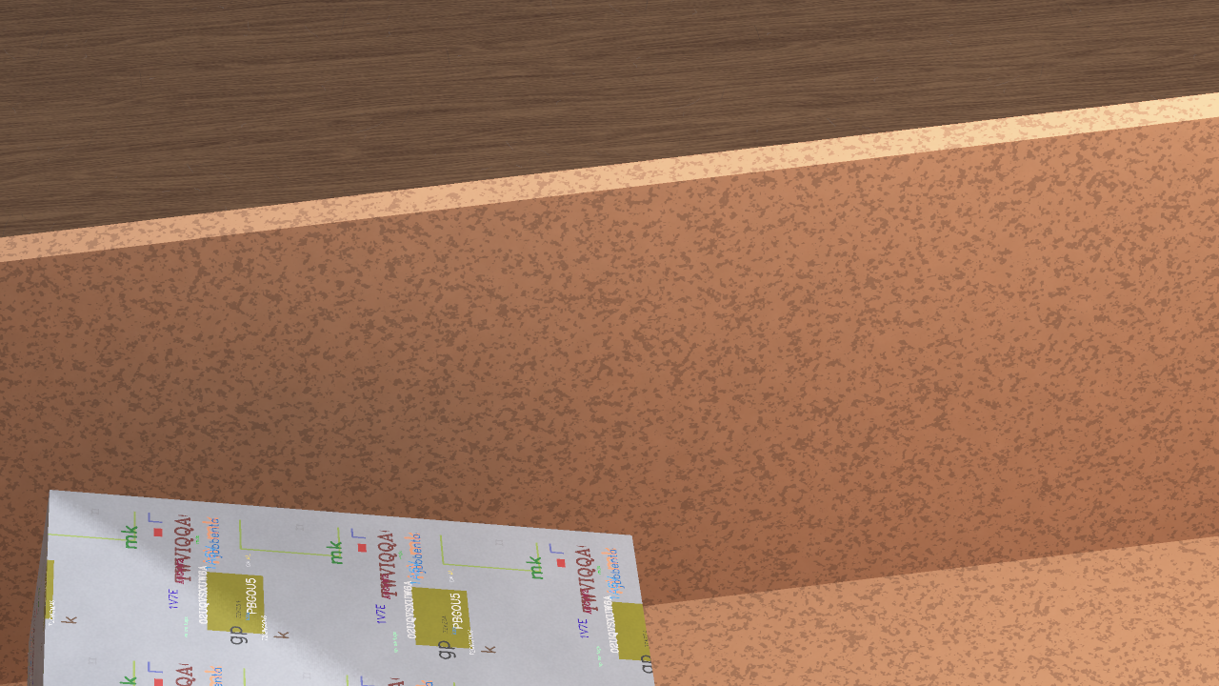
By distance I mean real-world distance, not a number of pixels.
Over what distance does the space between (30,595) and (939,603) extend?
11.22 inches

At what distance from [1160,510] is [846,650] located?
0.11 meters

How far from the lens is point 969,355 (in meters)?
1.02

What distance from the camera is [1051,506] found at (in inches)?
42.00

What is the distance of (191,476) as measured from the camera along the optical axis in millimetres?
1026

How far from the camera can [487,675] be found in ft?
3.00

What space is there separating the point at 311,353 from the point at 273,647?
0.401 ft

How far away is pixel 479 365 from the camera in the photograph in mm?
1009

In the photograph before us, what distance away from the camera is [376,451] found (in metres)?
1.03

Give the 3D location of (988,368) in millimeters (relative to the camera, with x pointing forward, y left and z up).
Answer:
(1028, -115, -8)

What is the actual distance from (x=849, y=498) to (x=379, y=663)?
0.671 feet

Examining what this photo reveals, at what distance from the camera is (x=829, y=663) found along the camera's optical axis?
3.451ft

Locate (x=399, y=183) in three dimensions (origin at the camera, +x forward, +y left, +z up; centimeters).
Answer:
(279.2, 17.4, 13.2)

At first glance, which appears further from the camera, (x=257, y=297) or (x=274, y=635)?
(x=257, y=297)

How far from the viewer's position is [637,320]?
39.50 inches

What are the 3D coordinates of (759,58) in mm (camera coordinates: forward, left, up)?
(2888, -128, 243)

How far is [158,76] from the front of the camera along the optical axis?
2938 mm

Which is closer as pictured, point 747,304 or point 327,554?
point 327,554

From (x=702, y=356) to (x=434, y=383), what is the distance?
0.265ft

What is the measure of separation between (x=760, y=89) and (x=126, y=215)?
1.778 feet

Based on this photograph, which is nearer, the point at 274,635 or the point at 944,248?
the point at 274,635
